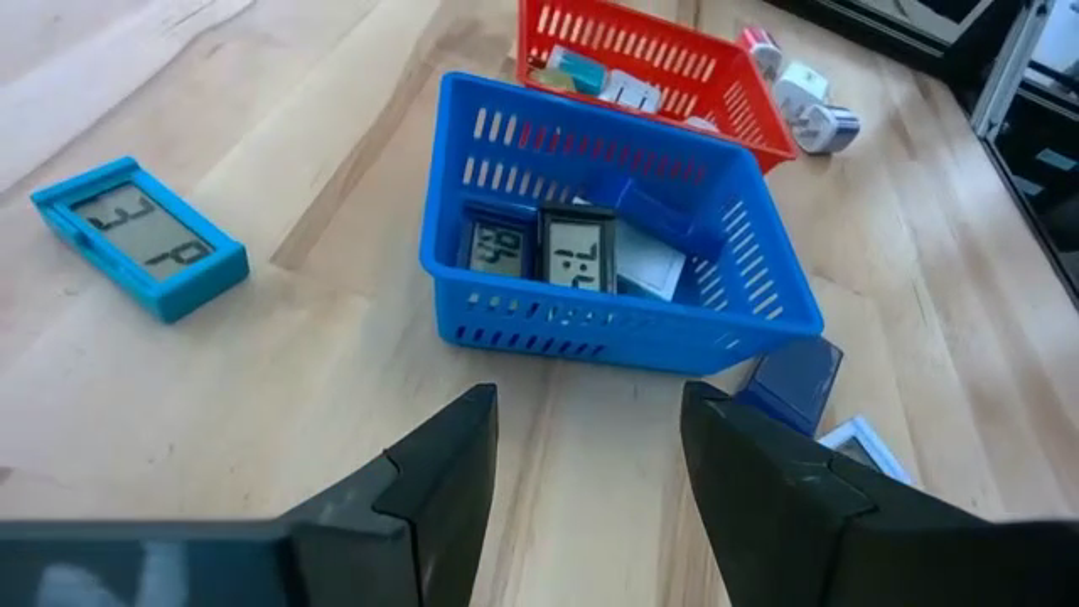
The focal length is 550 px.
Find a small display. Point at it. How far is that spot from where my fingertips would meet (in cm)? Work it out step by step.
Where the fingertips would meet: pixel (594, 404), depth ≈ 11.0 cm
Small display: pixel (132, 221), depth ≈ 19.5 cm
Ahead = object depth − fingertip depth = 19.5 − 11.0 = 8.5 cm
Right of the fingertips ≈ -15.9 cm
Down from the fingertips ≈ -5.1 cm
Total distance = √(ahead² + right² + down²) = √(8.5² + (-15.9)² + (-5.1)²) = 18.7 cm
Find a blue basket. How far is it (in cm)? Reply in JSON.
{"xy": [526, 142], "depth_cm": 25.7}
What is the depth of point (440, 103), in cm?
21.7
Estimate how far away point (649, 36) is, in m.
0.338
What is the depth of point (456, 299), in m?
0.184
